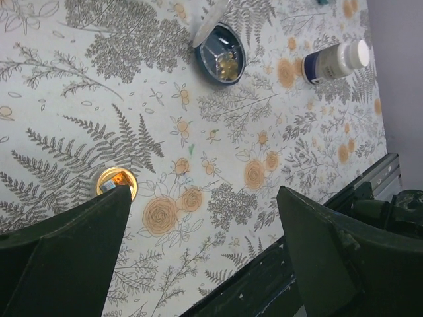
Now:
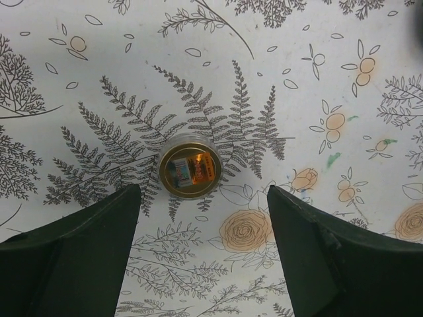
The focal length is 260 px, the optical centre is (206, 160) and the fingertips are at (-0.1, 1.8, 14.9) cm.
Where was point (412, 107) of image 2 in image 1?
[216, 110]
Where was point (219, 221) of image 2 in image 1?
[140, 213]
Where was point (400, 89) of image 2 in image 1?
[205, 102]
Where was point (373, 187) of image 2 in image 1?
[221, 160]
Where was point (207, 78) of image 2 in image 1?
[99, 117]
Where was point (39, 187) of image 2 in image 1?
out of view
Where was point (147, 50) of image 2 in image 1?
[56, 107]
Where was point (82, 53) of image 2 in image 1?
[9, 116]
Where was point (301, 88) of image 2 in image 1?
[155, 111]
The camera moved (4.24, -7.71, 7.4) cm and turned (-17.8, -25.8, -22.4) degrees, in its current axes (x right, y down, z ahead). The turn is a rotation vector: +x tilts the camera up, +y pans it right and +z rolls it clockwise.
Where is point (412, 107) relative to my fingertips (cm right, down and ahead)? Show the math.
Match in image 1: (216, 110)
Lens distortion: small
Without the rotation = (216, 110) rotated by (17.8, 25.8, 22.4) degrees = (396, 40)
Shift in y = 40 - 107 = -67 px
Pixels from centre = 40 - 160 = -120 px
Depth = (focal length · move down - pixels from centre · move ahead) / shift = (260 · (-7.71) - (-120) · 7.4) / (-67) = (-2004.6 - (-888)) / (-67) = -1116.6 / (-67) = 16.7 cm
Right of the camera ≈ 13.5 cm
Down from the camera ≈ -3.4 cm
From the fingertips = (right, down, depth) - fingertips = (13.5, -3.4, 16.7) - (-0.1, 1.8, 14.9) = (13.6, -5.2, 1.8) cm
Between the fingers? no
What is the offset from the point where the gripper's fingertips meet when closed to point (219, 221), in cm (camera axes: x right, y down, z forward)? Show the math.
Match in image 1: (140, 213)
Lens distortion: small
Without the rotation = (140, 213) rotated by (17.8, 25.8, 22.4) degrees = (258, 126)
Shift in y = 126 - 221 = -95 px
Pixels from centre = 126 - 160 = -34 px
Depth = (focal length · move down - pixels from centre · move ahead) / shift = (260 · (-7.71) - (-34) · 7.4) / (-95) = (-2004.6 - (-251.6)) / (-95) = -1753 / (-95) = 18.5 cm
Right of the camera = (x - centre x) · depth / focal length = (219 - 206) · 18.5 / 260 = 0.9 cm
Down from the camera = (y - centre y) · depth / focal length = (221 - 160) · 18.5 / 260 = 4.3 cm
From the fingertips = (right, down, depth) - fingertips = (0.9, 4.3, 18.5) - (-0.1, 1.8, 14.9) = (1.0, 2.5, 3.6) cm
Between the fingers? no
